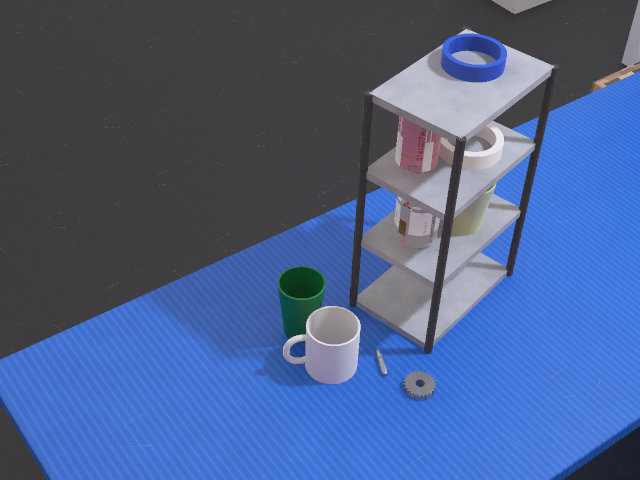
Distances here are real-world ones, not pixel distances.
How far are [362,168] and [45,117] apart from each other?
2.003 metres

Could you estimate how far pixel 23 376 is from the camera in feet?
4.890

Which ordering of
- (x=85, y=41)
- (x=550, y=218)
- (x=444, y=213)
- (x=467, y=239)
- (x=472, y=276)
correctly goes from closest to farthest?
(x=444, y=213), (x=467, y=239), (x=472, y=276), (x=550, y=218), (x=85, y=41)

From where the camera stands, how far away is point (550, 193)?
1.854 m

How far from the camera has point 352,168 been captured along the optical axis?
3.020 metres

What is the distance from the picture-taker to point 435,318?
1.494 metres

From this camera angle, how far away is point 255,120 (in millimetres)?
3190

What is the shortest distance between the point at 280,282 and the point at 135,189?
58.96 inches

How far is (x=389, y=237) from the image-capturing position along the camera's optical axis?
152.9 centimetres

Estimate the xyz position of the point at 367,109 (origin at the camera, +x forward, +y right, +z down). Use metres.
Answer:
(1.355, 0.065, -0.180)

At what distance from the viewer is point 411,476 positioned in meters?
1.379

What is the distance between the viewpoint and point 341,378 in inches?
58.78

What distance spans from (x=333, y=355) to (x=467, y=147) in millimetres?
372

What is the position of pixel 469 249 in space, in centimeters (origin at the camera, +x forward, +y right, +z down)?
(151.5, 23.0, 1.5)

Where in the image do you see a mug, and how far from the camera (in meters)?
[324, 356], 1.458 meters

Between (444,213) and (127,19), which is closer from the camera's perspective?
(444,213)

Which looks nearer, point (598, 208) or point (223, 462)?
point (223, 462)

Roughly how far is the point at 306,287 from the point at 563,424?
1.445 feet
